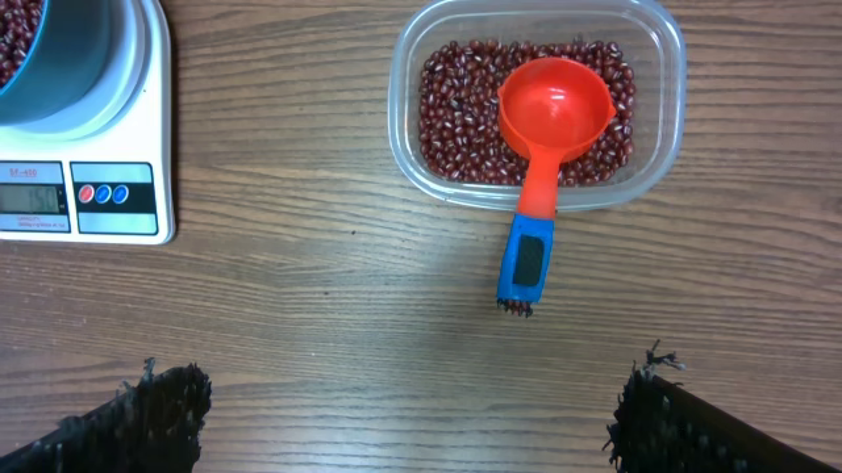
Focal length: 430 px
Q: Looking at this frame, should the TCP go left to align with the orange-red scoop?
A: no
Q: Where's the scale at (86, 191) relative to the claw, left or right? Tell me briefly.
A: Left, as far as I can tell.
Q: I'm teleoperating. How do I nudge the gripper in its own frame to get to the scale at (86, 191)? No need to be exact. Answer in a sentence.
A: Move the gripper 25 cm to the left, 3 cm down and 23 cm forward.
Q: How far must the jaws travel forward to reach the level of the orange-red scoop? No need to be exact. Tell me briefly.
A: 21 cm more.
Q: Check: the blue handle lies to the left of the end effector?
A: no
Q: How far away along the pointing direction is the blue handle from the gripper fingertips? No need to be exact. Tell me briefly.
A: 12 cm in the pointing direction.
